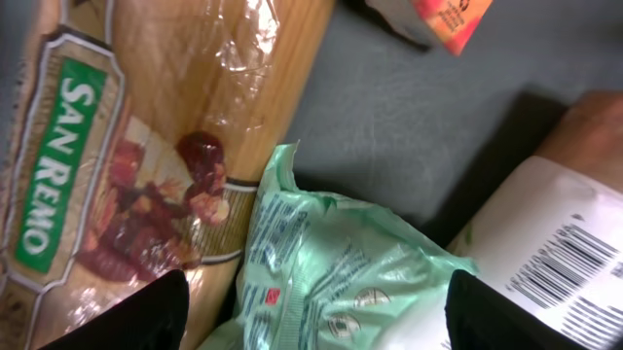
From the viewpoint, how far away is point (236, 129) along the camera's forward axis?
0.325ft

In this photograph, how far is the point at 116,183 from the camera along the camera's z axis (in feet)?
0.317

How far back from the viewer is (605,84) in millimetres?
119

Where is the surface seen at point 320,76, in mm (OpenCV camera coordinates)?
(3, -37, 119)

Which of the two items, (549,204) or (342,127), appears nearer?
(549,204)

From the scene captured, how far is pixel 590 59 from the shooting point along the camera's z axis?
0.385ft

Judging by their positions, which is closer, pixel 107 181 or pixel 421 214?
pixel 107 181

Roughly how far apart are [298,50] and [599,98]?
9.7cm

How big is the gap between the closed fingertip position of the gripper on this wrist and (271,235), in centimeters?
2.3

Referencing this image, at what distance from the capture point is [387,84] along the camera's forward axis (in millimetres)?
120

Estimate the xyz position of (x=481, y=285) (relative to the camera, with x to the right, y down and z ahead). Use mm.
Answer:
(43, 28, 80)

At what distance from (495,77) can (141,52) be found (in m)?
0.122

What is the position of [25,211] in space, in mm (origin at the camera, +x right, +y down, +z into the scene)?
(-90, 11, 98)

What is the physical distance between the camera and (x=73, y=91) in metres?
0.092

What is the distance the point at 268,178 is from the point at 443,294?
0.238 ft

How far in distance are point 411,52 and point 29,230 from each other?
14.2 cm

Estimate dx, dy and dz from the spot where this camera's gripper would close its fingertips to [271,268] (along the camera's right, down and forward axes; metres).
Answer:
(-0.013, -0.002, 0.013)

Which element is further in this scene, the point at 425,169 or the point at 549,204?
the point at 425,169

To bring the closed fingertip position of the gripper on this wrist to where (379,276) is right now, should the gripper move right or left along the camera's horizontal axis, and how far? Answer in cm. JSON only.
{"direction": "right", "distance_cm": 2.3}

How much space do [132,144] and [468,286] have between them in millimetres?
102

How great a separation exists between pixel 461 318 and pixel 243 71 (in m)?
0.092

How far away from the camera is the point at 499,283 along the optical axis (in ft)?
0.334

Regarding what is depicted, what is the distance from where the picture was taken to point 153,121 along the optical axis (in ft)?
0.307

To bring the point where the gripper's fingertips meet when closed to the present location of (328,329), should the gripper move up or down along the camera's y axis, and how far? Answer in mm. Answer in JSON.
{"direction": "down", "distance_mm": 20}

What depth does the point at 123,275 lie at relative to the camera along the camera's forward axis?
0.338 feet
